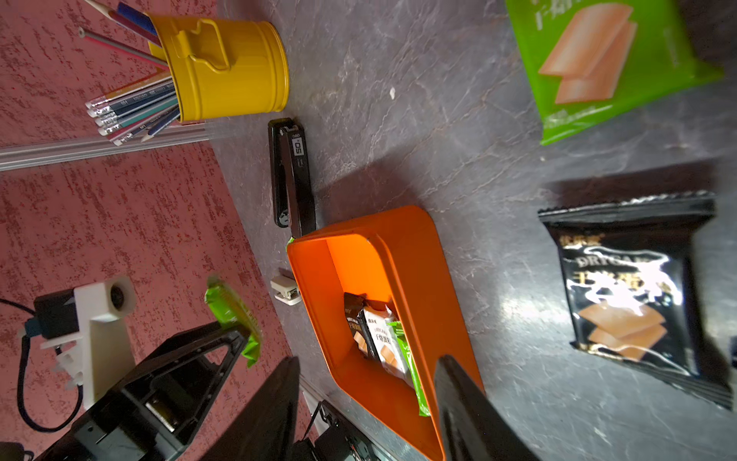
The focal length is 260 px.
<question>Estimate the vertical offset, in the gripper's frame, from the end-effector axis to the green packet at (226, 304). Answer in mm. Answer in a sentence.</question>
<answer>The up/down move of the end effector in its own frame that lines it up with the green packet at (226, 304) is 66 millimeters down.</answer>
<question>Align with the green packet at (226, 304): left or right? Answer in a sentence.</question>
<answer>Compared with the jaws, the green packet at (226, 304) is off to the left.</answer>
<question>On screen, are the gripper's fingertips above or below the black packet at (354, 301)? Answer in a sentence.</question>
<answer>In the picture, the gripper's fingertips are below the black packet at (354, 301).</answer>
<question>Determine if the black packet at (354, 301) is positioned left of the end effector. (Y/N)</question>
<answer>Y.</answer>
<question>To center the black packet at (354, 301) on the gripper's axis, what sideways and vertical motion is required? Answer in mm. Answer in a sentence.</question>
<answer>To center the black packet at (354, 301) on the tool axis, the gripper moves 14 millimeters left and 141 millimeters down.</answer>
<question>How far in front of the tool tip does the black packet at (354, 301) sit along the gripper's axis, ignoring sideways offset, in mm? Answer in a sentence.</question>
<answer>The gripper's remaining advance to be level with the black packet at (354, 301) is 193 millimeters.</answer>
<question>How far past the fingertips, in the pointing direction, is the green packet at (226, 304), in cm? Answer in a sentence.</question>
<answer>Projected onto the approach axis, the distance from the fingertips to the green packet at (226, 304) comes to 10.5 centimeters.</answer>
